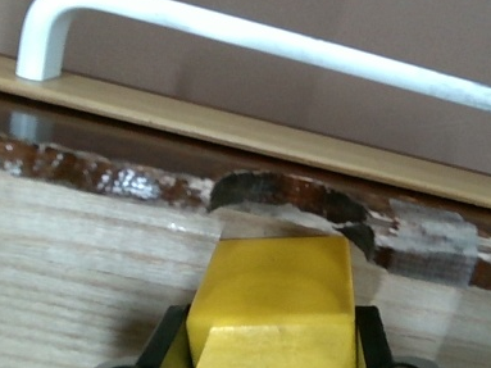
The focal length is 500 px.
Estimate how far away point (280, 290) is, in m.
0.150
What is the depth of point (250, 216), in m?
0.179
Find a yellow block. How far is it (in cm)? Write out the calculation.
Pixel: (272, 335)
Edges: (189, 341), (359, 337)
Apparent size = sqrt((359 - 189)**2 + (341 - 337)**2) = 170 px
Physical size ~ 4.8 cm
Depth = focal length * physical size / apparent size = 500 * 4.8 / 170 = 14.1 cm
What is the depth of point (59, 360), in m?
0.199
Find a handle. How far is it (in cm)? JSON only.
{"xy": [305, 51], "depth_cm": 13.5}
